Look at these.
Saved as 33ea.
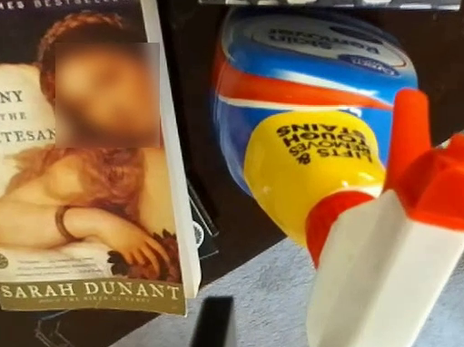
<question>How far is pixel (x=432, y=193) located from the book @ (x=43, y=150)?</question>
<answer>about 27.5 centimeters</answer>
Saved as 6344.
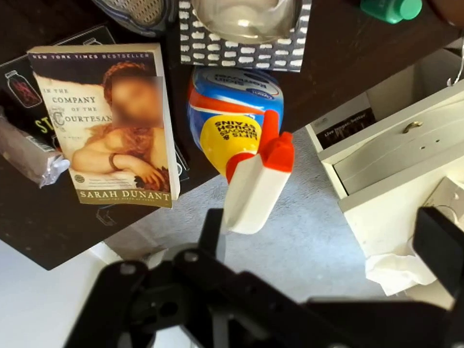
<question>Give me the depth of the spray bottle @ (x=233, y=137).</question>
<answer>about 30.2 centimeters</answer>
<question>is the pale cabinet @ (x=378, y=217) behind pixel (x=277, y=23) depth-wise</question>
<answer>yep</answer>
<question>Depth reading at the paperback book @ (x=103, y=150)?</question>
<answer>about 44.6 centimeters</answer>
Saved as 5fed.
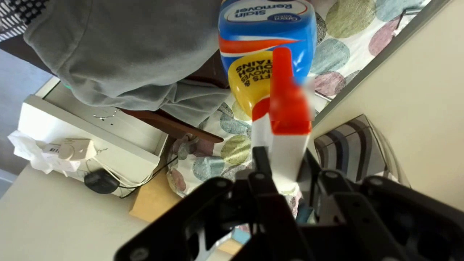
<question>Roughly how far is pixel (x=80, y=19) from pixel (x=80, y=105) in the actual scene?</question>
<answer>about 65.4 centimeters</answer>
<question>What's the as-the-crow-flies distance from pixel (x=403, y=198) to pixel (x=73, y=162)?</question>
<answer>about 112.2 centimeters</answer>
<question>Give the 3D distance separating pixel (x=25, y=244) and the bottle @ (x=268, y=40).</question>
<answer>about 120.5 centimeters</answer>
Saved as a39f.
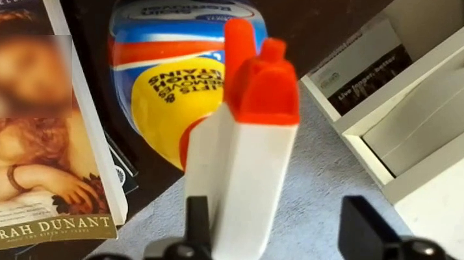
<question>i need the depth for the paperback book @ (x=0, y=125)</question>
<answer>about 34.1 centimeters</answer>
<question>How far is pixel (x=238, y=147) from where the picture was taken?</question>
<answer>about 14.4 centimeters</answer>
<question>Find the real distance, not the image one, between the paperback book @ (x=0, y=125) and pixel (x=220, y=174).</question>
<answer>about 25.1 centimeters</answer>
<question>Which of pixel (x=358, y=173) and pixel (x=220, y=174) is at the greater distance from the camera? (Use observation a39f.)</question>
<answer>pixel (x=358, y=173)</answer>
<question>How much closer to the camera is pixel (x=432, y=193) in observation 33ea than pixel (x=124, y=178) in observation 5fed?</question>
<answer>94.6 centimeters</answer>
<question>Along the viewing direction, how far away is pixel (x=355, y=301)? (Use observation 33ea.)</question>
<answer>about 19.0 centimeters</answer>
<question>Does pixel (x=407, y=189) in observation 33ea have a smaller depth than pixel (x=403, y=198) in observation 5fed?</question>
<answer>nope</answer>
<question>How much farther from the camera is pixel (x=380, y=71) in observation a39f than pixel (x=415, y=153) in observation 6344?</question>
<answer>48.9 centimeters</answer>
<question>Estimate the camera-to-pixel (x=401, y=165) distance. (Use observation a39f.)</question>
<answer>about 73.4 centimeters</answer>
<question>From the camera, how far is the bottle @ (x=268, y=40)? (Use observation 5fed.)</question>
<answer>about 21.5 centimeters</answer>
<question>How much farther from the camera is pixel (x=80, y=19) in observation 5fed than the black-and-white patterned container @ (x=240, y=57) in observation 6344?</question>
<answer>6.6 centimeters</answer>
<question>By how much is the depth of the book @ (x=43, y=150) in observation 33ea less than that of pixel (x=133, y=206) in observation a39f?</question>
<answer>6.2 centimeters</answer>
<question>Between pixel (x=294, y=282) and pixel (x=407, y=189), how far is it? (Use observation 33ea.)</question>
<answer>about 143.8 centimeters</answer>
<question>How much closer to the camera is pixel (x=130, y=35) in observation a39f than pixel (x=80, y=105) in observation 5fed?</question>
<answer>67.0 centimeters</answer>
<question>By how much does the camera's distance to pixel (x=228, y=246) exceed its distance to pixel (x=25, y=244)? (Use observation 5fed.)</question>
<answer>about 36.3 centimeters</answer>
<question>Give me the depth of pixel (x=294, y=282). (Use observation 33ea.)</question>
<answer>about 158.5 centimeters</answer>
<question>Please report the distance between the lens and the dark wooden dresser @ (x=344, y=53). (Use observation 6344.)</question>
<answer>about 45.1 centimeters</answer>
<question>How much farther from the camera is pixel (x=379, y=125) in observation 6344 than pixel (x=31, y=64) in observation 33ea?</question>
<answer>52.0 centimeters</answer>
